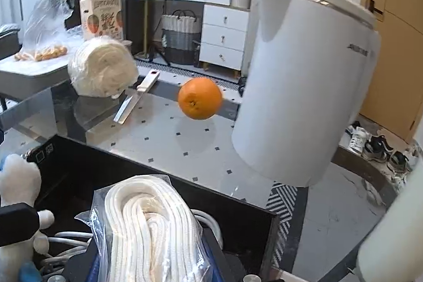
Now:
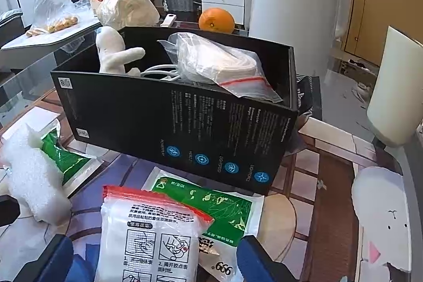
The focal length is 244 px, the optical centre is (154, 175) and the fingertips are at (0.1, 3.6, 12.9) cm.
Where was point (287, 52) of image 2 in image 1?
[270, 220]
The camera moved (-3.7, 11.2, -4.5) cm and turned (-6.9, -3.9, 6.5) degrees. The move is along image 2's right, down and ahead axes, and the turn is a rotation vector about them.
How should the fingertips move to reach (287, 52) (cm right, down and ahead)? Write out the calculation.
In image 1: (270, 220)
Lens distortion: too large to triangulate
Depth by eye ≈ 17.1 cm
Right of the camera ≈ 11.7 cm
Down from the camera ≈ -10.8 cm
Offset = (right, down, depth) - fingertips = (11.7, -10.8, 17.1) - (0.1, 3.6, 12.9) = (11.6, -14.4, 4.2) cm
Between the fingers? no
